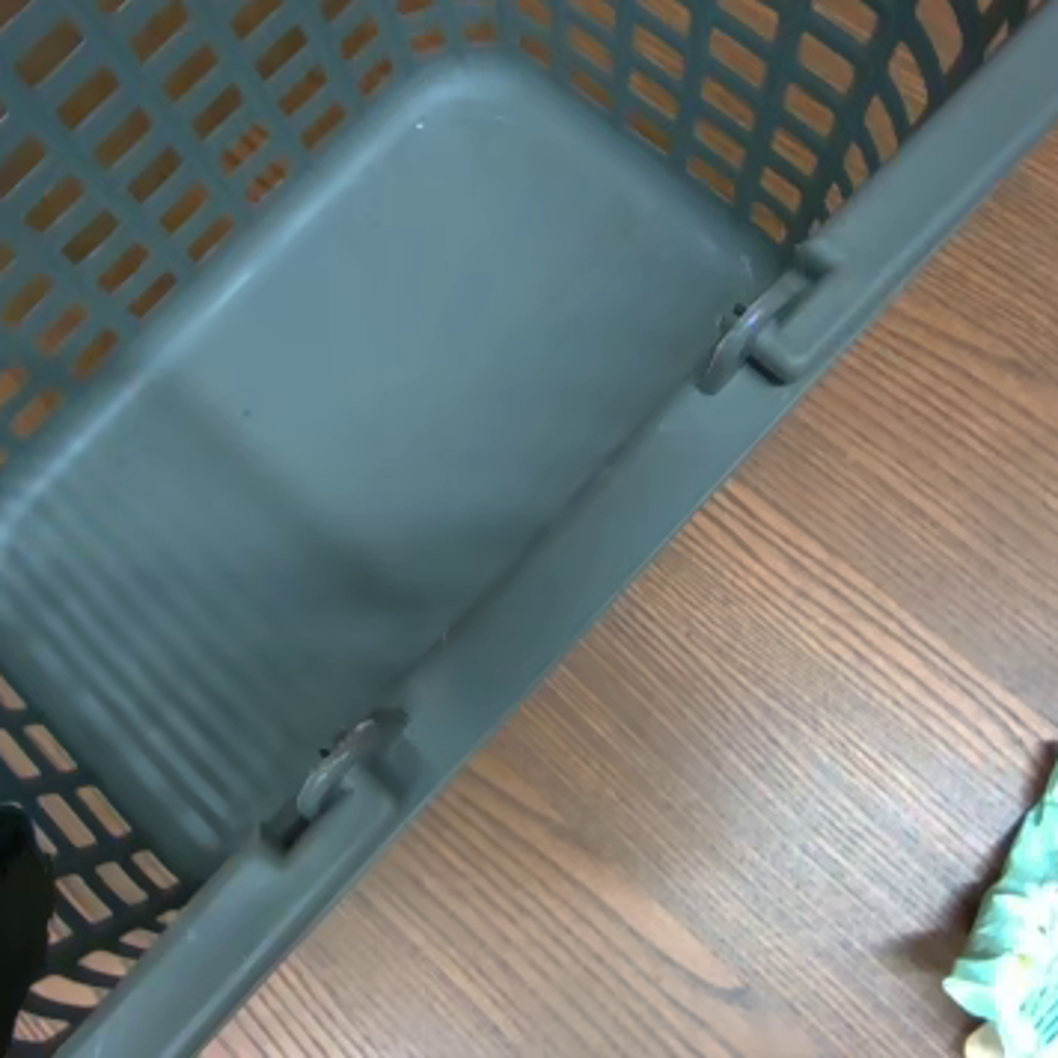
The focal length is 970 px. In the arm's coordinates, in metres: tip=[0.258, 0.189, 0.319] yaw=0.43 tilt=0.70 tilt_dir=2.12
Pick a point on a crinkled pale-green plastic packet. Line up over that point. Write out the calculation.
Crinkled pale-green plastic packet: pixel (1026, 985)
Going straight down, the gripper lands at: (599, 789)
Offset right in the picture ≈ 0.154 m
Offset up in the picture ≈ -0.066 m
Picture right, in the arm's axes = (cos(yaw), sin(yaw)) = (cos(0.43), sin(0.43)) = (0.909, 0.417)
Picture up, in the arm's axes = (-sin(yaw), cos(yaw)) = (-0.417, 0.909)
Move = offset right × picture right + offset up × picture up = 0.154 × (0.909, 0.417) + (-0.066) × (-0.417, 0.909) = (0.168, 0.004) m
Target = tip + move = (0.258, 0.189) + (0.168, 0.004) = (0.426, 0.193) m
Distance to move = √(0.168² + 0.004²) = 0.168 m
Lined up before moving (within 0.02 m)? 0.168 ≥ 0.02, so no
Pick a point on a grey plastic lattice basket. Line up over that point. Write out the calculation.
Grey plastic lattice basket: pixel (194, 340)
Going straight down, the gripper lands at: (599, 789)
Offset right in the picture ≈ -0.187 m
Offset up in the picture ≈ 0.200 m
Picture right, in the arm's axes = (cos(yaw), sin(yaw)) = (cos(0.43), sin(0.43)) = (0.909, 0.417)
Picture up, in the arm's axes = (-sin(yaw), cos(yaw)) = (-0.417, 0.909)
Move = offset right × picture right + offset up × picture up = -0.187 × (0.909, 0.417) + 0.200 × (-0.417, 0.909) = (-0.253, 0.104) m
Target = tip + move = (0.258, 0.189) + (-0.253, 0.104) = (0.005, 0.293) m
Distance to move = √((-0.253)² + 0.104²) = 0.274 m
Lined up before moving (within 0.02 m)? 0.274 ≥ 0.02, so no
